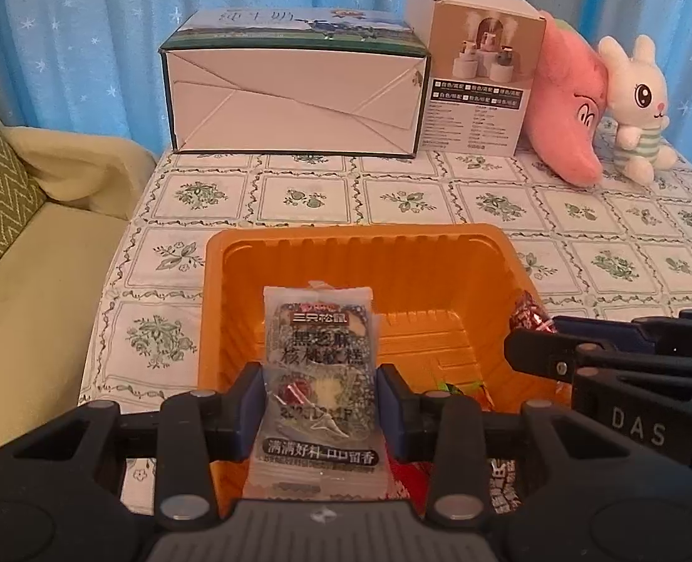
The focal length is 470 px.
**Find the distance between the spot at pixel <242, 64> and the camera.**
~42.2 centimetres

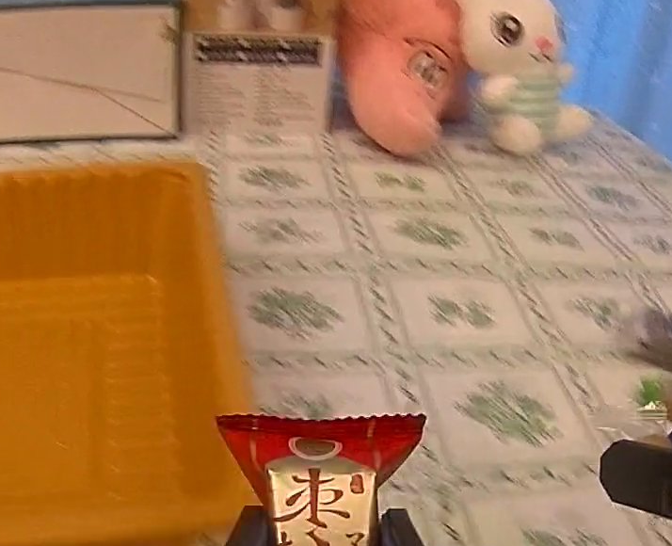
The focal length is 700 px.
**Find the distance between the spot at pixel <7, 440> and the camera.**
~29.7 centimetres

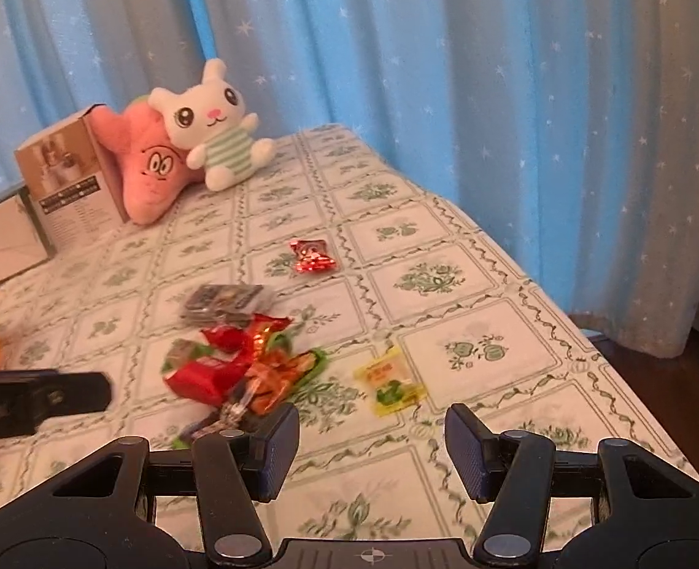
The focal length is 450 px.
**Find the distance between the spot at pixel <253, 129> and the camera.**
~63.2 centimetres

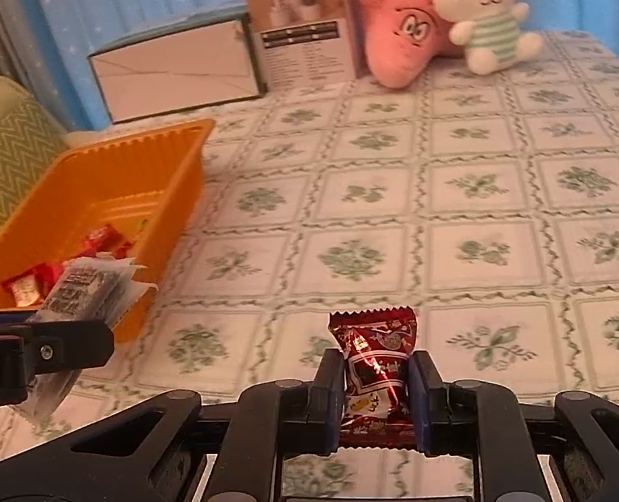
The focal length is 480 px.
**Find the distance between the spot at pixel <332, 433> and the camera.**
~9.0 centimetres

